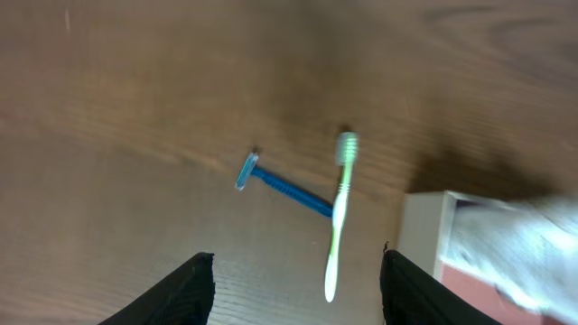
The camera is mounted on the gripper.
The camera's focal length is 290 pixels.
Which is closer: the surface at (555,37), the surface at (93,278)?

surface at (93,278)

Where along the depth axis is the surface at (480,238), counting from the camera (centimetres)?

22.3

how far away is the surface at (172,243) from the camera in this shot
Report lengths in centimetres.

32.8

